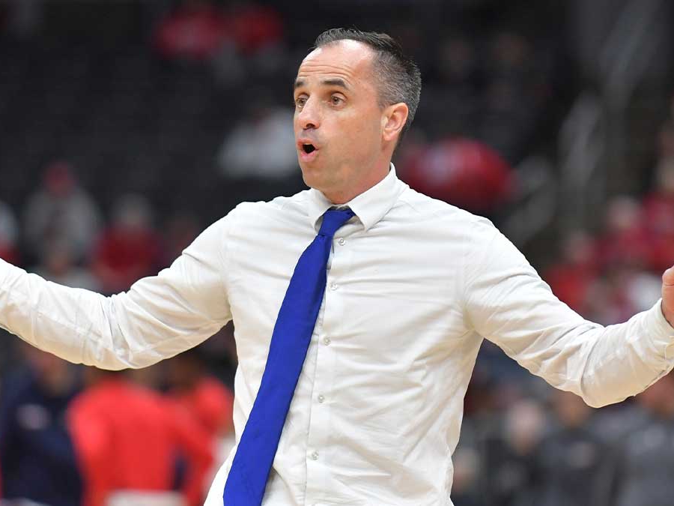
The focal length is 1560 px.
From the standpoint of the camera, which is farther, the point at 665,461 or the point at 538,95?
the point at 538,95

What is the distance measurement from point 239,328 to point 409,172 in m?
11.9

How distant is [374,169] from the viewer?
13.4ft

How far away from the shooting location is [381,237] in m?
4.01

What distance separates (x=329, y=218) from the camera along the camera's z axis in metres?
4.04

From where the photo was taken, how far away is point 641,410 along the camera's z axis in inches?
424

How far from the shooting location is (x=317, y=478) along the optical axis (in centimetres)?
376

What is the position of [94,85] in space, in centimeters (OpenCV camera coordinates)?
(-306, -212, 1968)

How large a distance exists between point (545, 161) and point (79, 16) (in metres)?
8.52

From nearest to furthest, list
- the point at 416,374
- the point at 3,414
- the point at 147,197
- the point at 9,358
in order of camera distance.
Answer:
the point at 416,374 → the point at 3,414 → the point at 9,358 → the point at 147,197

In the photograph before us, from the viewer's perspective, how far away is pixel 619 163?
1698cm

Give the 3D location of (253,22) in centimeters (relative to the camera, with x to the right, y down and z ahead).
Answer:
(-110, -304, 2064)

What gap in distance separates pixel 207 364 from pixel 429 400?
395 inches

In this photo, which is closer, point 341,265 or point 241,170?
point 341,265

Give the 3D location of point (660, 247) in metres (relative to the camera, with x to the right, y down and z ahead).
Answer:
(2.78, -0.05, 13.51)

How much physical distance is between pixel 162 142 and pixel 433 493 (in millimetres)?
14871

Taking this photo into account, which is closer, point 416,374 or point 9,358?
point 416,374

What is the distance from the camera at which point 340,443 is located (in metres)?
3.80

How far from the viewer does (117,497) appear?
32.0 feet

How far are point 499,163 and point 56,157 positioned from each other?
218 inches

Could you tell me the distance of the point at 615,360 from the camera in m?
3.65

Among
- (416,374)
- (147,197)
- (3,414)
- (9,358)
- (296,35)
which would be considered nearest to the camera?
(416,374)

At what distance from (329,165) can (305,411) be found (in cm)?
63
